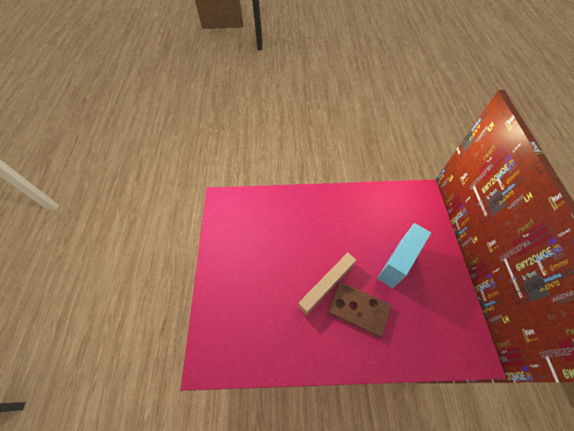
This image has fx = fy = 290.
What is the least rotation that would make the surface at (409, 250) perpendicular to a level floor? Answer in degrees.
About 90 degrees.
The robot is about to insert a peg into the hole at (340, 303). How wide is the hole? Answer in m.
About 0.031 m.
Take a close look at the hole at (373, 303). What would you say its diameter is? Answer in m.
About 0.028 m.
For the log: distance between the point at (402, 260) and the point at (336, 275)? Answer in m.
About 0.209 m.
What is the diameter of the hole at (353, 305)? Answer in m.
About 0.028 m.
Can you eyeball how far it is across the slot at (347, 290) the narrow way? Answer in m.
About 0.023 m.
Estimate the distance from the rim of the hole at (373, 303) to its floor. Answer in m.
About 0.017 m.
